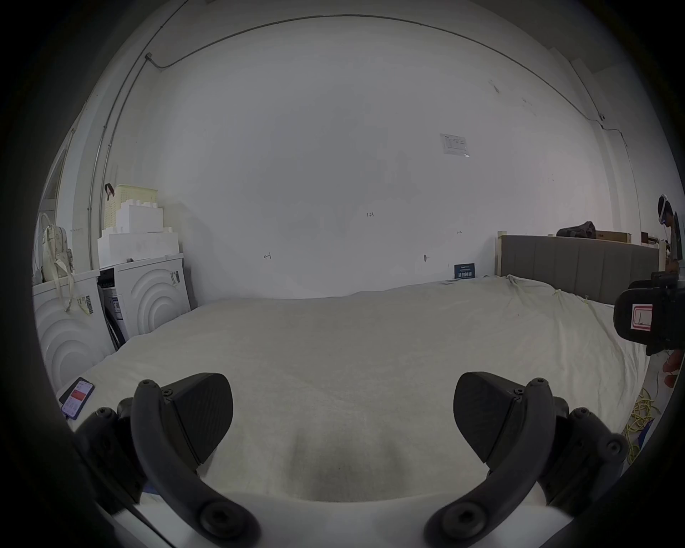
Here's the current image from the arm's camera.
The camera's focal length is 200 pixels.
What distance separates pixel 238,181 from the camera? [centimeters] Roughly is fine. 110cm, roughly.
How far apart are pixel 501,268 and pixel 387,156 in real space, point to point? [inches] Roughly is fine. Estimated: 42in.
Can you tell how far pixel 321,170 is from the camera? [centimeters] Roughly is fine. Pixel 321,170 sits about 111cm away.
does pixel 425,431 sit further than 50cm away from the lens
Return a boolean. False
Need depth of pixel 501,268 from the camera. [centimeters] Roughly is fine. It's 112cm away.
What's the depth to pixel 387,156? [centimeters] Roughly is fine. Depth: 110cm.
